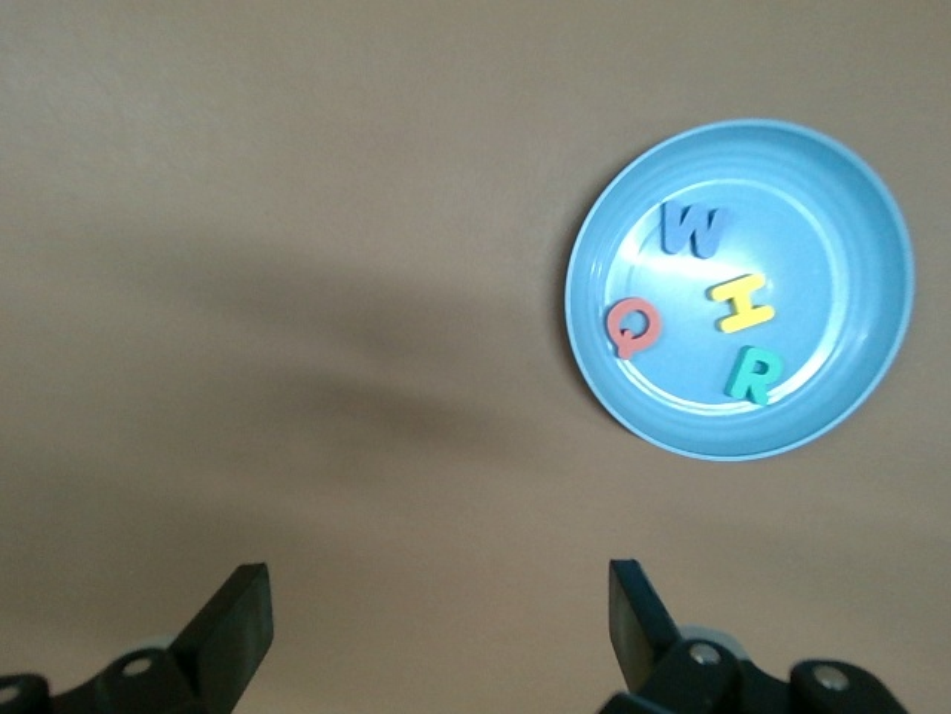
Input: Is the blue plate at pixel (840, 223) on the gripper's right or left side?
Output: right
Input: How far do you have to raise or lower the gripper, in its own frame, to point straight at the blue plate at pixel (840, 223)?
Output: Up by 11.9 cm.
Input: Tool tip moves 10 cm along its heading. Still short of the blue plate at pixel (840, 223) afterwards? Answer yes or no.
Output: Yes.
